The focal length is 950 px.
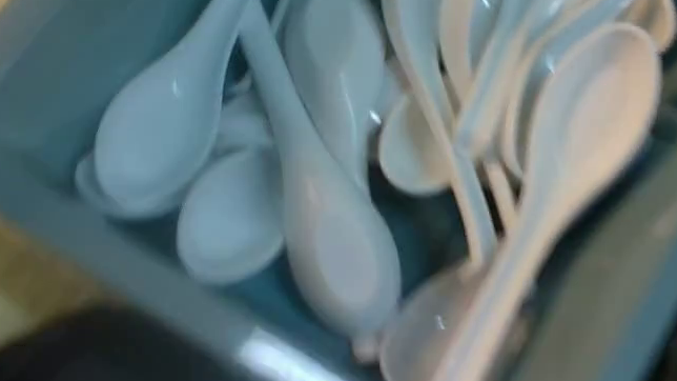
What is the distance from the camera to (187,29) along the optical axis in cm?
31.9

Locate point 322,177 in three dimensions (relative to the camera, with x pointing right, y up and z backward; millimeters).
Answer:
(-5, 4, -308)

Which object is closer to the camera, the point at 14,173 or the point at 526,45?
the point at 14,173

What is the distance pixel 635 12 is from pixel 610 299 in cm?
10.6

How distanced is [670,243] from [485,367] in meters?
0.068

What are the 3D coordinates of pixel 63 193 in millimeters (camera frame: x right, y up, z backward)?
(-74, -1, -262)

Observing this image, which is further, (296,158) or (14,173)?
(296,158)

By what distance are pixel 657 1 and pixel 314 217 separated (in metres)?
0.144

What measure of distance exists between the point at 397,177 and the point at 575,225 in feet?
0.226

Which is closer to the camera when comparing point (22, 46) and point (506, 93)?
point (22, 46)

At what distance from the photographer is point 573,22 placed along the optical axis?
0.317m

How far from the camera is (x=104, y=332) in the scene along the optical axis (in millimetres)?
325

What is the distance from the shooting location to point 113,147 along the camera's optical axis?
29.7cm

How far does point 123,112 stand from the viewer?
0.300 meters

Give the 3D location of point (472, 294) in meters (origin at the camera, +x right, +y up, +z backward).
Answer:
(0.043, -0.034, -0.308)

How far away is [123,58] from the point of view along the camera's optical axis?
0.298 m

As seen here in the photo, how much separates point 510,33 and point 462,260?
79 mm

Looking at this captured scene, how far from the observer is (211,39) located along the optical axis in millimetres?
314

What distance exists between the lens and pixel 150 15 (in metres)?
0.303

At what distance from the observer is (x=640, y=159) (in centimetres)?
32.6

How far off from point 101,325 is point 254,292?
5.2cm
